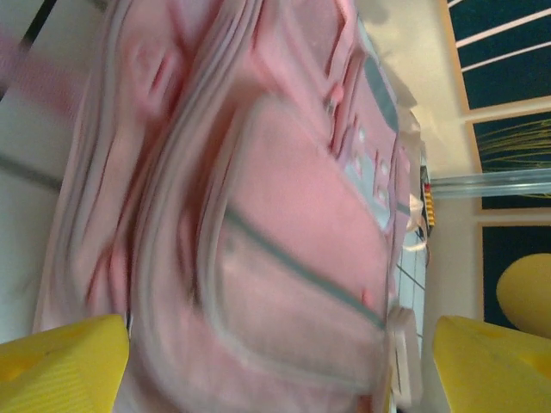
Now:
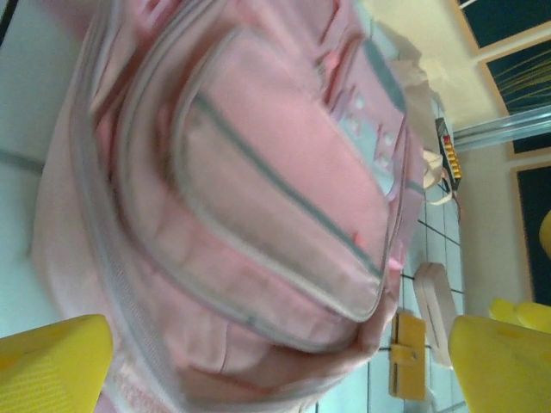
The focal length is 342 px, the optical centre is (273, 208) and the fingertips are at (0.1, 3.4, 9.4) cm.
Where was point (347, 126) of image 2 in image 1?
[352, 168]
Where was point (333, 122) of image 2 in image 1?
[343, 173]
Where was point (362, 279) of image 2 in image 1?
[372, 340]
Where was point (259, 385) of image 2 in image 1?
out of view
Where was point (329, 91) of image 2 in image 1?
[334, 132]
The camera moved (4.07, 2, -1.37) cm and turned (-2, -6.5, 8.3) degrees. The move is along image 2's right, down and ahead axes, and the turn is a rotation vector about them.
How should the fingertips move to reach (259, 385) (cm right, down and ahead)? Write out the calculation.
Same point in image 1: out of view, so can't triangulate
Estimated depth ≈ 20.3 cm
Right of the camera = (x - centre x) × depth / focal length = (259 - 273) × 20.3 / 342 = -0.8 cm
Down from the camera = (y - centre y) × depth / focal length = (385 - 208) × 20.3 / 342 = 10.5 cm
Offset = (right, down, depth) - fingertips = (-0.8, 10.5, 20.3) - (0.1, 3.4, 9.4) = (-0.9, 7.1, 10.9) cm
Between the fingers? no
